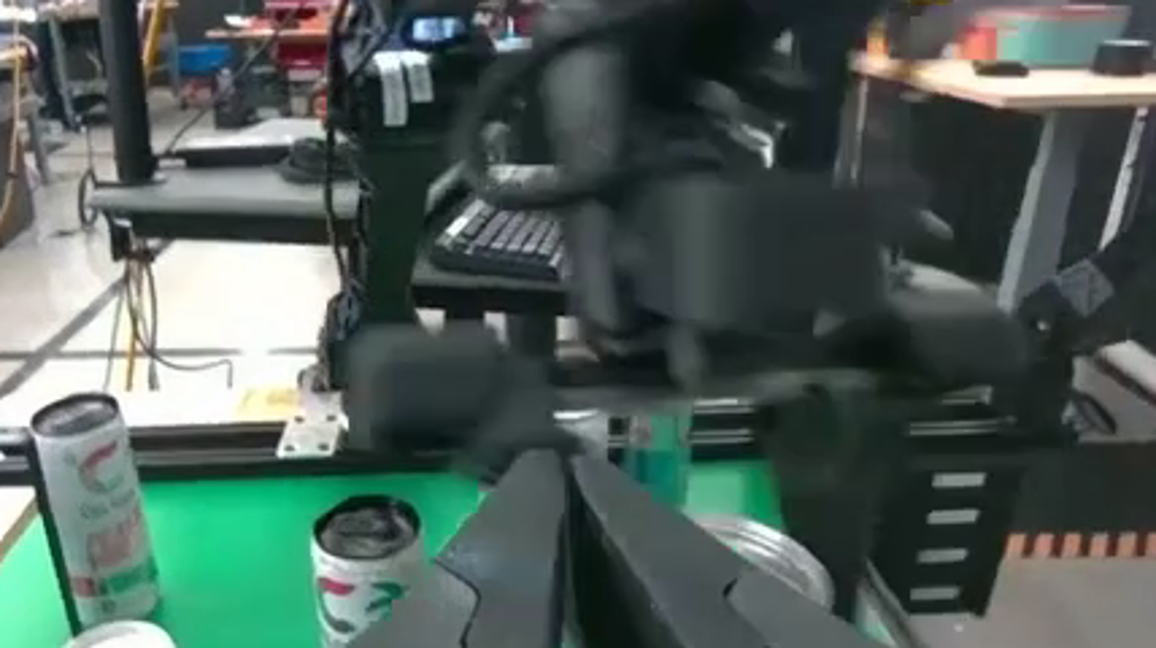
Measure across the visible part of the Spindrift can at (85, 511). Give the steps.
True size ~ 5.5 cm
Endpoints: (50, 519), (139, 499)
Size in the image = sqrt((139 - 50)**2 + (519 - 499)**2) = 91 px
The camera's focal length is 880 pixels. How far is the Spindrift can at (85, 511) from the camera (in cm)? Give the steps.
Distance from the camera = focal length * true size / size in the image = 880 * 5.5 / 91 = 53.2 cm
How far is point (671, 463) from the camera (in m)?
0.680
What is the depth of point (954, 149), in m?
3.120
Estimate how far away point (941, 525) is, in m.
0.807
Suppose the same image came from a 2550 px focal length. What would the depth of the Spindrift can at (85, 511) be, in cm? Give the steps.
Distance from the camera = focal length * true size / size in the image = 2550 * 5.5 / 91 = 154.1 cm
